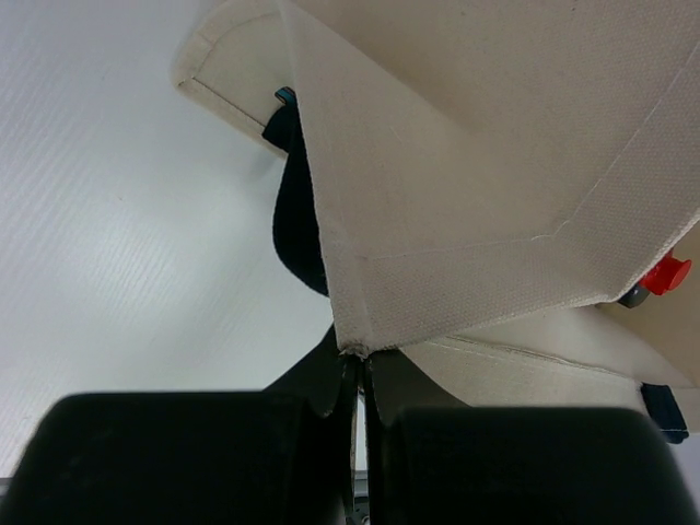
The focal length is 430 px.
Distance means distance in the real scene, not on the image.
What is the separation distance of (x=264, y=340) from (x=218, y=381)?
51 millimetres

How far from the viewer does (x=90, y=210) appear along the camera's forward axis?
0.241 metres

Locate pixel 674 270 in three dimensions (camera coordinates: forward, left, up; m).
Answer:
(0.238, -0.180, -0.004)

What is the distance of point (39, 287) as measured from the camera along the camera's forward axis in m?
0.246

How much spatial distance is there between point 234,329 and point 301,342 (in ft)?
0.237

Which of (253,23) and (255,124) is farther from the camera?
(255,124)

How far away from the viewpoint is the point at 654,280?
244 millimetres

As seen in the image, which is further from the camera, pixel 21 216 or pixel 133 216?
pixel 133 216

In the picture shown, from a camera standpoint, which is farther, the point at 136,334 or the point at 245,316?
the point at 245,316

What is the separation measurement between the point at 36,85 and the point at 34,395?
0.641ft

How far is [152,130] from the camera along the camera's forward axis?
0.783 ft

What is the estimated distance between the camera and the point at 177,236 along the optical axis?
0.911 feet

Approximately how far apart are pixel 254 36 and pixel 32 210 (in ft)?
0.498

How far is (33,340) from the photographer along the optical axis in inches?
10.20

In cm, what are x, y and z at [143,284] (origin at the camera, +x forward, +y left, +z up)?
(28.1, 14.0, -1.4)

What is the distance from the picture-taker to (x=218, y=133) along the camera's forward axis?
0.260 m

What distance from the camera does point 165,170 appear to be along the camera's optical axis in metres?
0.253
